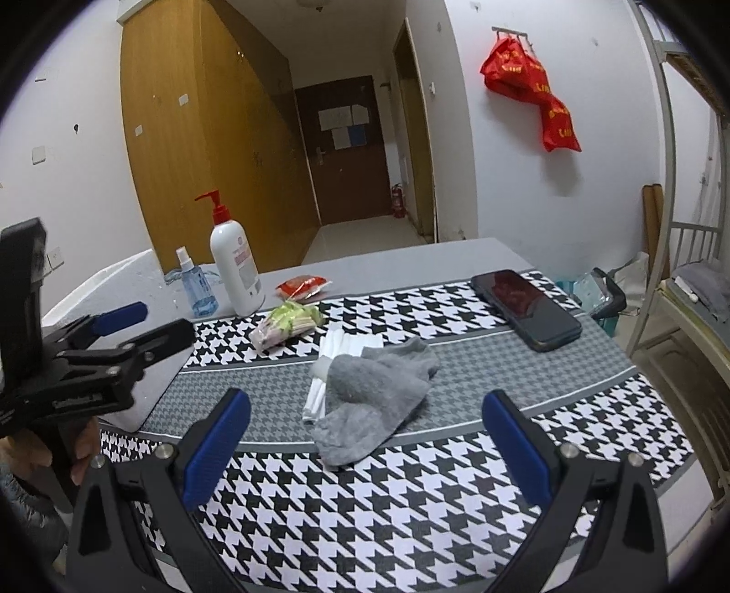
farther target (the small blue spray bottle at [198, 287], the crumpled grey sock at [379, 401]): the small blue spray bottle
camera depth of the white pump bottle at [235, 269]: 37.3 cm
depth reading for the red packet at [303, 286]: 40.7 cm
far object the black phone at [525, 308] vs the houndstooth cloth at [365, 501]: the black phone
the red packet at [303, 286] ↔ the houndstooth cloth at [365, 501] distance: 31.2 cm
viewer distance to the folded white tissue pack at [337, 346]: 29.5 cm
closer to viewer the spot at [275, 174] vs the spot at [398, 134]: the spot at [275, 174]
